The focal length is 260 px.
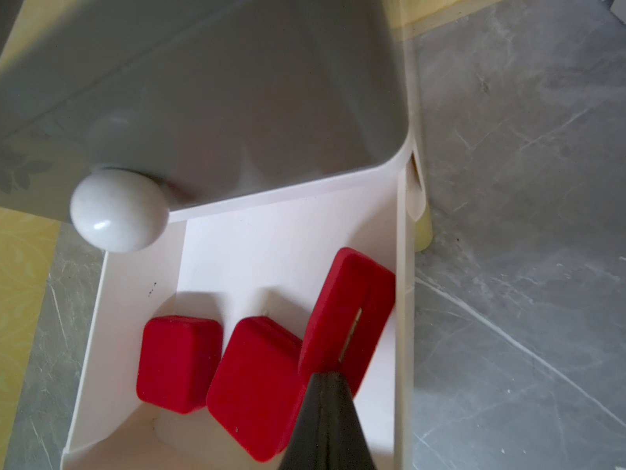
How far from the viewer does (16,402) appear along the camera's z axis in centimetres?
48.4

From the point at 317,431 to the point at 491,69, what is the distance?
289 mm

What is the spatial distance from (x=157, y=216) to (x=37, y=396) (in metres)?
0.550

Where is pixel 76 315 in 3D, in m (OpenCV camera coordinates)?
(-0.373, 0.118, 0.430)

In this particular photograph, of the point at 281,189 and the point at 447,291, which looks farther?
the point at 447,291

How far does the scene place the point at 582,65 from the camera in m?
0.197

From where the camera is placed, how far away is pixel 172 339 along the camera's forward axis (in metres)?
0.182

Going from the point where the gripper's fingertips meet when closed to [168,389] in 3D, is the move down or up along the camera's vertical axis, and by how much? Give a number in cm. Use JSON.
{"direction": "down", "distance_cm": 4.4}

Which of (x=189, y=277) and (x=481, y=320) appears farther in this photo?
(x=189, y=277)

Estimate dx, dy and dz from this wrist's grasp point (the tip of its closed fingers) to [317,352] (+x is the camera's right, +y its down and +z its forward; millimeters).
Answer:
(-2, -4, 19)

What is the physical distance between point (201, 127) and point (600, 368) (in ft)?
0.812

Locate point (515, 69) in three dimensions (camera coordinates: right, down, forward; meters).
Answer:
(0.173, -0.131, 0.219)

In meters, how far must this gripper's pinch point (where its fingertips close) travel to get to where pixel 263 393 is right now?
0.066

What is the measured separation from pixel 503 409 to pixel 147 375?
0.803 ft

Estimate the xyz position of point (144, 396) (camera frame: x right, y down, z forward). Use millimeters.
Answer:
(-116, 104, 187)

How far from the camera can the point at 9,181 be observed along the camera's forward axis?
10.6 centimetres

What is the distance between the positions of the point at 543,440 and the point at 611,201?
154 mm

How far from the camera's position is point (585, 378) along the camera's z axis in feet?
0.520

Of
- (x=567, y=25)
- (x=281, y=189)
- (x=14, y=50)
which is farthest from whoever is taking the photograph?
(x=567, y=25)

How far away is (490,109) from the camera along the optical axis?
220 mm

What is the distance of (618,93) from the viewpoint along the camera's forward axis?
0.183 metres

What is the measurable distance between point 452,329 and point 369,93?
0.190 m

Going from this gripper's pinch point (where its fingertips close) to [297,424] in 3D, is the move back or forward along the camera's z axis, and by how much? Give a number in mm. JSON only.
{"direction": "back", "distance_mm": 25}

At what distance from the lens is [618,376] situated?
0.500ft

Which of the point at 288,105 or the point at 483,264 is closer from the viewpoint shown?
the point at 288,105

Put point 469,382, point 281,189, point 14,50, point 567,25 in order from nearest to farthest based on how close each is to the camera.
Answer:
point 14,50, point 281,189, point 469,382, point 567,25

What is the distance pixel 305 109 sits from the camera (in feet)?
0.208
